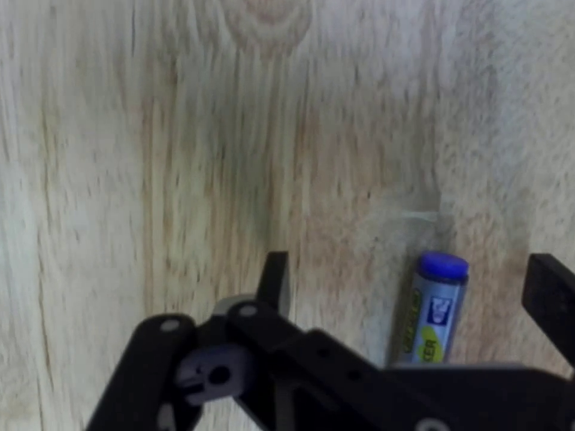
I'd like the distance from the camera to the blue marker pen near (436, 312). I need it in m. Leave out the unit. 0.147
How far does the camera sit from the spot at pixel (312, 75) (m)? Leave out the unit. 0.157
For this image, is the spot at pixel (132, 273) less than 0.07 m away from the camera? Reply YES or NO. NO.
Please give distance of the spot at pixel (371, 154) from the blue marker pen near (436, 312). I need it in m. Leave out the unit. 0.061
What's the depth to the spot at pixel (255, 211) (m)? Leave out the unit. 0.167
